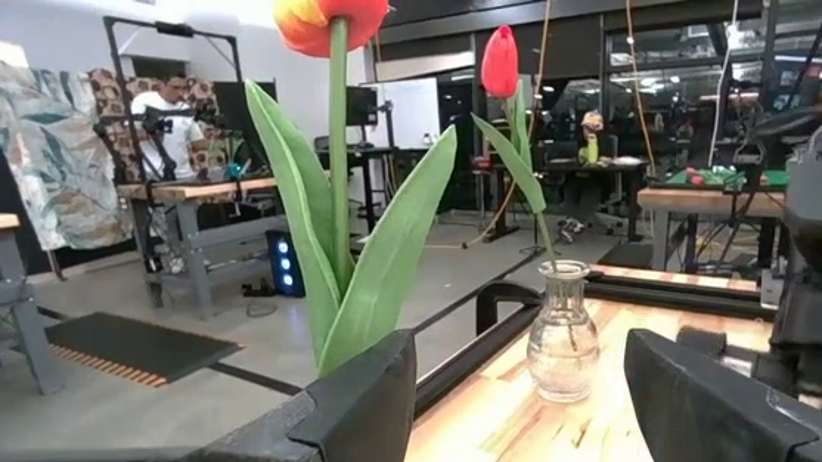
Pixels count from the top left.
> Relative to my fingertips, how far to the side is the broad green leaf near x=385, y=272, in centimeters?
Best guess: 3.3cm to the left.
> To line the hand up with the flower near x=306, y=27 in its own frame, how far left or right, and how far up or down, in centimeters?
Shift 5.5cm to the left and 7.3cm up.
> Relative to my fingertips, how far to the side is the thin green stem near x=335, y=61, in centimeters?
Best guess: 4.8cm to the left.
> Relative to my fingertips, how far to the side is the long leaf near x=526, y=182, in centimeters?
Best guess: 3.0cm to the right.
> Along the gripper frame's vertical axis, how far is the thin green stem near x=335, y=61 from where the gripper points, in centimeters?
Shift 6.4cm up.
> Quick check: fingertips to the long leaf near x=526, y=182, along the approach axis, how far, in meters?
Close to 0.308m.
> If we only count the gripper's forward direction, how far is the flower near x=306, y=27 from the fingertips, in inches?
Approx. 1.7in.
